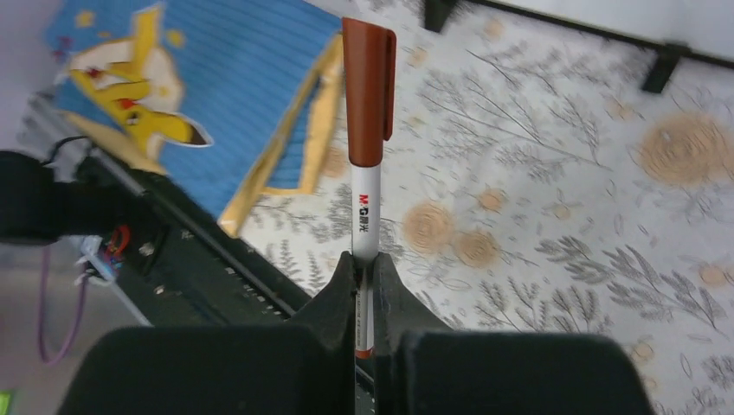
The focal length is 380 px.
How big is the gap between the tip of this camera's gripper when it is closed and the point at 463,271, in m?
0.155

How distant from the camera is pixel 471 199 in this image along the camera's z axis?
11.23 inches

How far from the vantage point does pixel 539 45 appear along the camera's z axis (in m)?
0.271

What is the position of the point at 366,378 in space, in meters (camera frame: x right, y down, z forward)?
(-0.001, 0.037, 0.084)

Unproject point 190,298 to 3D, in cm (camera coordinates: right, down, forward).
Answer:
(-19.5, 9.5, 40.5)

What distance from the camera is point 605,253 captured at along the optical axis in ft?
0.805

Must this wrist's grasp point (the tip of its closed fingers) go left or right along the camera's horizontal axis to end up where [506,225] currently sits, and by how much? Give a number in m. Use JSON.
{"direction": "right", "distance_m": 0.100}

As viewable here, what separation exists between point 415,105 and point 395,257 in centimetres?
12.6

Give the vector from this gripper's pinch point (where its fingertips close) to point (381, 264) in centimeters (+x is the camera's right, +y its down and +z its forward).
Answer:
(0.4, -0.1, -2.7)

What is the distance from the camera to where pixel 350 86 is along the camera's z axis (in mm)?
104

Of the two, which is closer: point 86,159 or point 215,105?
point 215,105

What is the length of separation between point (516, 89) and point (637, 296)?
16.3 centimetres

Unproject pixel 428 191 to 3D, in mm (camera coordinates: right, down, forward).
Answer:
(47, -16, 300)

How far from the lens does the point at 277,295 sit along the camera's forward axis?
359mm

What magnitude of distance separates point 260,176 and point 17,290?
515mm

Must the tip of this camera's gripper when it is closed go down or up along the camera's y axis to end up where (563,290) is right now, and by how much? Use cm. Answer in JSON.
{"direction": "down", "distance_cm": 3.6}

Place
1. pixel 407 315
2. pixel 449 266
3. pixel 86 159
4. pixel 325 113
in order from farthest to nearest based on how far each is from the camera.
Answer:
pixel 86 159
pixel 325 113
pixel 449 266
pixel 407 315

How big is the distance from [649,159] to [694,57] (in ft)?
0.200

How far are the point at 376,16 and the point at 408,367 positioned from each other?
13.81 inches

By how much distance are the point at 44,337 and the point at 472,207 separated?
0.623 metres

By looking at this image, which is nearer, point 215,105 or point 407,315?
point 407,315

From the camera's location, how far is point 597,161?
0.250 meters

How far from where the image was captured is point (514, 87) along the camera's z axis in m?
0.276

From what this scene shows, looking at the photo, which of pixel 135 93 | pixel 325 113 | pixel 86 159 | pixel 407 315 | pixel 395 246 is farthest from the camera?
pixel 86 159

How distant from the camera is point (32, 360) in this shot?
539 millimetres

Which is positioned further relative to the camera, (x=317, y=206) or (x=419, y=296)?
(x=317, y=206)

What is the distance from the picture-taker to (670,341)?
8.96 inches
